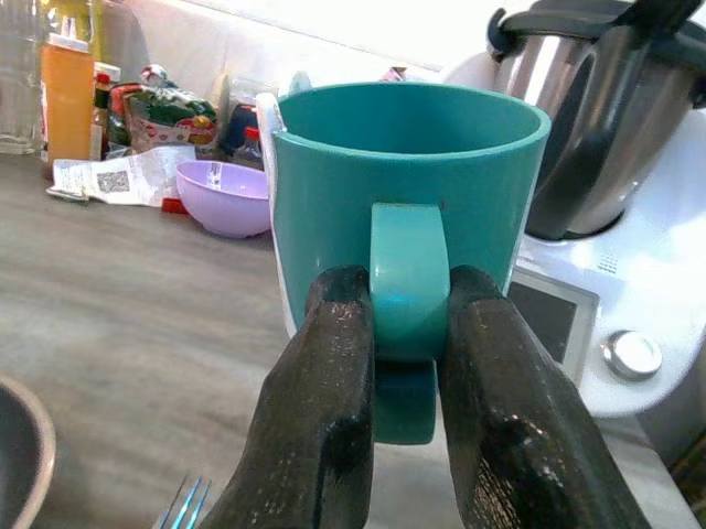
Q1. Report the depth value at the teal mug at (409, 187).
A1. Approx. 96 millimetres

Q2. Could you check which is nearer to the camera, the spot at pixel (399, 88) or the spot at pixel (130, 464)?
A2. The spot at pixel (399, 88)

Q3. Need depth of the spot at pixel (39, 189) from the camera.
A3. Approx. 504 millimetres

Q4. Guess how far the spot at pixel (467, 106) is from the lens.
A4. Approx. 152 millimetres

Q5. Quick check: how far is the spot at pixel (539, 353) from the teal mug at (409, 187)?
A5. Approx. 45 millimetres

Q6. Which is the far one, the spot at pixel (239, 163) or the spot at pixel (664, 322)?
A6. The spot at pixel (239, 163)

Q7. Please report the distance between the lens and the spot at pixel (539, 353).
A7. Approx. 65 millimetres

